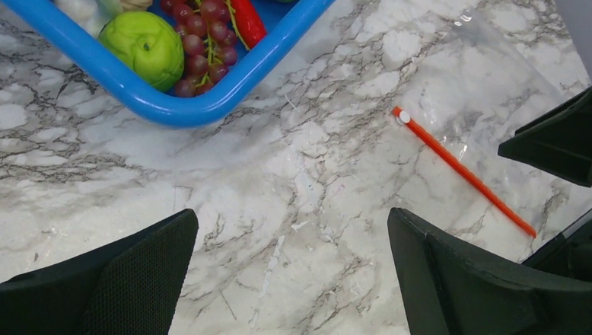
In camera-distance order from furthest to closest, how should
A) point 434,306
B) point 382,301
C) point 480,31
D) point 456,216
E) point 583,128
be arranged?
point 480,31, point 456,216, point 382,301, point 583,128, point 434,306

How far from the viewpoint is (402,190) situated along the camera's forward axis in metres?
0.388

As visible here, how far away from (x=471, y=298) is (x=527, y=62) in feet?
1.940

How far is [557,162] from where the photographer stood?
27.4cm

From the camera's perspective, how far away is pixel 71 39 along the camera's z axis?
186 millimetres

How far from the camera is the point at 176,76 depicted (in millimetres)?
284

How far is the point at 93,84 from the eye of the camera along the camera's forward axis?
11.93 inches

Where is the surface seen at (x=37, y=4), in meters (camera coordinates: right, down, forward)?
(-0.140, -0.088, 0.185)

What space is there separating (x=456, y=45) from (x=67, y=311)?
0.532m

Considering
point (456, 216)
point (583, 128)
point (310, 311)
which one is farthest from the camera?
point (456, 216)

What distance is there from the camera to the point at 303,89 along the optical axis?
373mm

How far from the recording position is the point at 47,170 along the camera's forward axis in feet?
0.911

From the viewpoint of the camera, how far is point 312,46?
389 millimetres

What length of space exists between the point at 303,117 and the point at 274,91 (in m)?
0.042

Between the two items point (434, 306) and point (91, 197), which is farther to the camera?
point (91, 197)

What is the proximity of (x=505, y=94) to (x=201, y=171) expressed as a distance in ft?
1.496

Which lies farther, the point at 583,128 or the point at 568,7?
the point at 568,7

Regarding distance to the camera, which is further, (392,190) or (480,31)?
(480,31)

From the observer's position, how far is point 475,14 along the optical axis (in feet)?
1.643

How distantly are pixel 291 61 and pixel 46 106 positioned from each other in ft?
0.772

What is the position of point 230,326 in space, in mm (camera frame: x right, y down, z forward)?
(-59, 144, 298)

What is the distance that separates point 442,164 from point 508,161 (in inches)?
4.86

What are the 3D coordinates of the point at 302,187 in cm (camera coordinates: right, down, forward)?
(0.7, 2.1, 34.8)
